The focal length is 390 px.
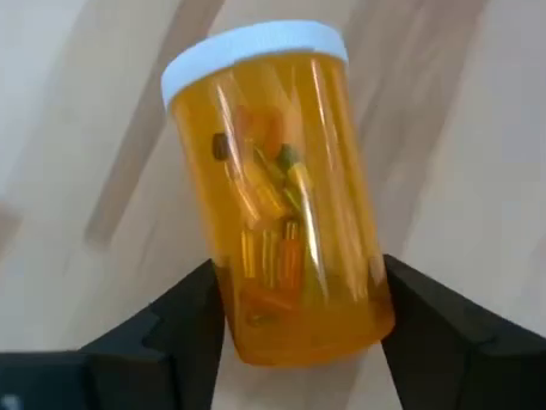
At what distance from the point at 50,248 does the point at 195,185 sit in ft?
0.19

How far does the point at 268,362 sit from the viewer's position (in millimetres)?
81

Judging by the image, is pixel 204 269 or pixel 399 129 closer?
pixel 204 269

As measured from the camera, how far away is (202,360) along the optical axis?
0.09 metres

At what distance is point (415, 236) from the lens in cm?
12.8

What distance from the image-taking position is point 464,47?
0.453 ft

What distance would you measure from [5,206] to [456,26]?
6.38 inches

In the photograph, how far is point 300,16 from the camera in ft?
0.43

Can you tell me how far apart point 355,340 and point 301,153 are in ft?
0.13

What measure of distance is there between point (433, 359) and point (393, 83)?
0.09m

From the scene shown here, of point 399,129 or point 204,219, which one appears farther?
point 399,129

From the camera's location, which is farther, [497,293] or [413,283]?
[497,293]

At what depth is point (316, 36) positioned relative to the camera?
0.08 metres

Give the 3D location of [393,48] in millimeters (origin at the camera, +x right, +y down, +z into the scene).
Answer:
(42, -54, 135)

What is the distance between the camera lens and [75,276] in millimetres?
115

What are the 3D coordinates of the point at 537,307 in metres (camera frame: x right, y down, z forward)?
(0.087, 0.034, 0.129)

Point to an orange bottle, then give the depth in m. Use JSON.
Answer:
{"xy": [283, 194], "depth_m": 0.080}

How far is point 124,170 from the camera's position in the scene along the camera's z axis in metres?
0.12
